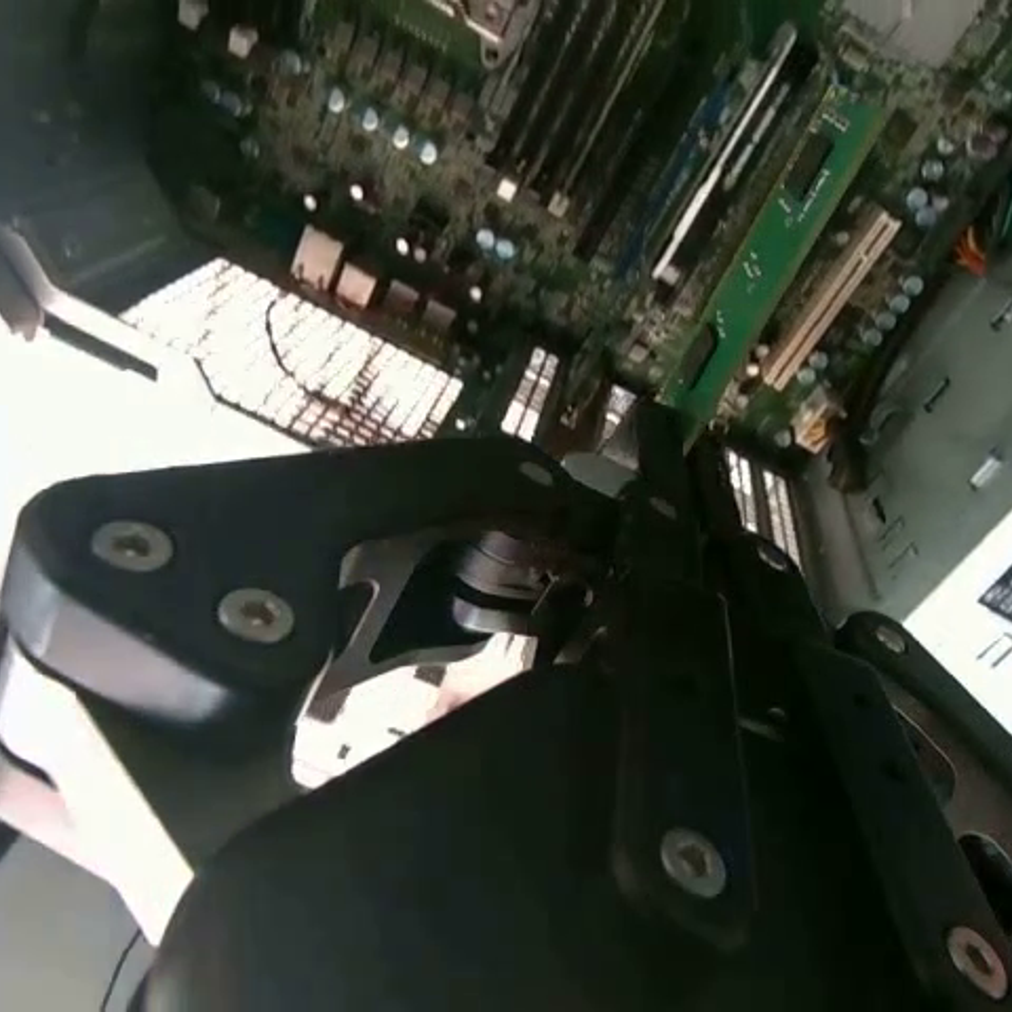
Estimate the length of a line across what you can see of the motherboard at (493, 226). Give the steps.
Real size ≈ 31.3 cm
Edge pixels: (201, 226), (964, 226)
Apparent size = 964 - 201 = 763 px
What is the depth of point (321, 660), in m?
0.074
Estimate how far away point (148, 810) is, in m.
0.066
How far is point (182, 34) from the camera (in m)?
0.333
